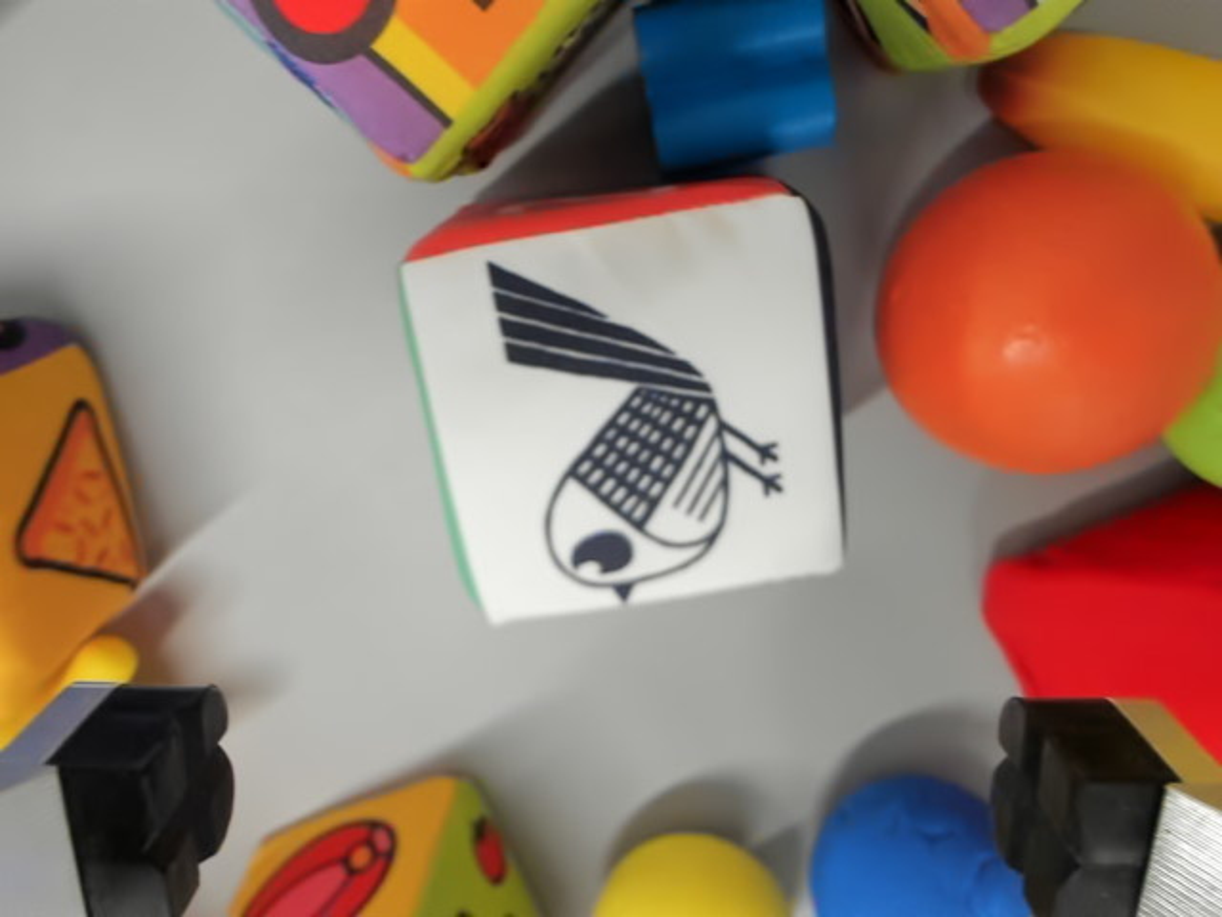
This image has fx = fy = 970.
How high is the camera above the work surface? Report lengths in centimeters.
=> 26.0 centimetres.
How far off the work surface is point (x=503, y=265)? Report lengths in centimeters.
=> 7.8 centimetres.
